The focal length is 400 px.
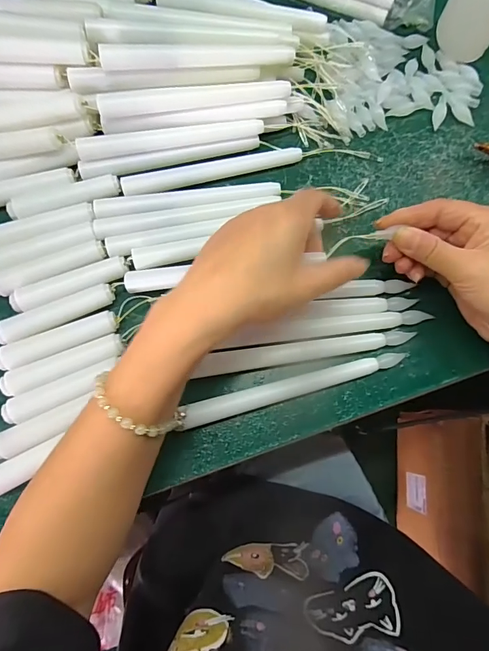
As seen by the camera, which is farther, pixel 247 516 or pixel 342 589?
pixel 247 516

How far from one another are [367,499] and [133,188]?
403mm

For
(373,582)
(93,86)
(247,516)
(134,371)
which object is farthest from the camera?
(247,516)

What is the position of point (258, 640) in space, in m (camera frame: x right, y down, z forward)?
(0.010, 0.220, 0.276)

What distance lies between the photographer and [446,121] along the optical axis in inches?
13.33

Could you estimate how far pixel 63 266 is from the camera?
0.310 m

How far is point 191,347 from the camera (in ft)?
0.676

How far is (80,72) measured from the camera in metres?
0.306

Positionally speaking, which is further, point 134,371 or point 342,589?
point 342,589

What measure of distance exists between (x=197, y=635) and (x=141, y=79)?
1.331 ft

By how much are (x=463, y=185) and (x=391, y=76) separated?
11.2cm

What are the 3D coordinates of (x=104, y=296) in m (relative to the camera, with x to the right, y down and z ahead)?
(-0.107, -0.022, 0.305)

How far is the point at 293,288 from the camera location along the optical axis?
0.227 metres

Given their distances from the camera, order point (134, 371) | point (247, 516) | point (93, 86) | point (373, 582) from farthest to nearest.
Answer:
point (247, 516), point (373, 582), point (93, 86), point (134, 371)

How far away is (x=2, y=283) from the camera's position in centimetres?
30.6

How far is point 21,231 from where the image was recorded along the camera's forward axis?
319 millimetres

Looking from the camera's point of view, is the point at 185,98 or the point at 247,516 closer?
the point at 185,98

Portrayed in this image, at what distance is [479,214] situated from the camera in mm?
253

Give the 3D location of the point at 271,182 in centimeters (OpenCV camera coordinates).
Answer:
(2.2, -11.8, 32.5)

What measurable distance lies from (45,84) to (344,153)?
0.256 m

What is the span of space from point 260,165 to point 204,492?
410 millimetres

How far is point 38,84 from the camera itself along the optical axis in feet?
1.081

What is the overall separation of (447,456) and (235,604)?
59.4cm
